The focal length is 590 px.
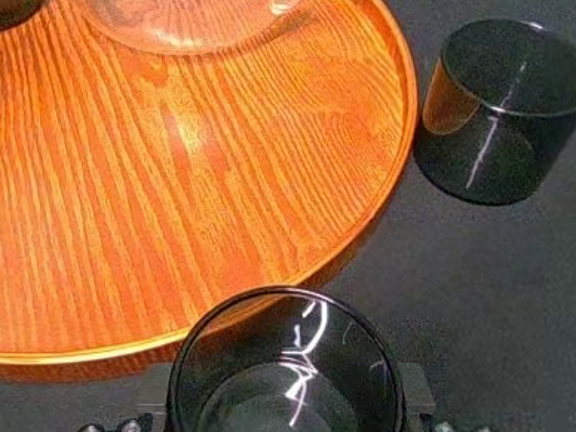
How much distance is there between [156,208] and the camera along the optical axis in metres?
0.265

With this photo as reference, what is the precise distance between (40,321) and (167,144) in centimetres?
10.5

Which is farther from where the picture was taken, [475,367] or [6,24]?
[6,24]

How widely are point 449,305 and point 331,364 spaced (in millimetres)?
74

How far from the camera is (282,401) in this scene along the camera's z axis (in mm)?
196

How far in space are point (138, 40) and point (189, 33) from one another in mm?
29

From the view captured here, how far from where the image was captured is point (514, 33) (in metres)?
0.272

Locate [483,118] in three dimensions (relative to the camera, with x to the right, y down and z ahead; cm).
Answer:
(7.9, -4.0, 24.1)

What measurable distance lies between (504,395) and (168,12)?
236 mm

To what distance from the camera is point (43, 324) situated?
0.751ft

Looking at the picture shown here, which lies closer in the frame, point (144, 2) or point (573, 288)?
point (573, 288)

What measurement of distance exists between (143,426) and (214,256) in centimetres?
10.4

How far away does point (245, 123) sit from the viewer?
29.9 centimetres

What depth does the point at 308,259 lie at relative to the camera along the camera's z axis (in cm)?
25.0

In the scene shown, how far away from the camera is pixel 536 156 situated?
0.252 meters

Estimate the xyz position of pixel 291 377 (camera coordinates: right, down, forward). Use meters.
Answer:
(0.001, 0.055, 0.200)

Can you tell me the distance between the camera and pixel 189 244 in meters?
0.254

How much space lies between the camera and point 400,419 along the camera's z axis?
6.55 inches

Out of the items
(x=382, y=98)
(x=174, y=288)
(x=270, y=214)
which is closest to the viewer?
(x=174, y=288)

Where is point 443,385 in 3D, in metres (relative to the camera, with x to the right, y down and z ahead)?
(0.059, 0.064, 0.225)

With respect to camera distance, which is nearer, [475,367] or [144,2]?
[475,367]

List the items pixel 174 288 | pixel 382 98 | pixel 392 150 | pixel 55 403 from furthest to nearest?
pixel 382 98 > pixel 392 150 > pixel 174 288 > pixel 55 403

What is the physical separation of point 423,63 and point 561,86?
0.091 metres
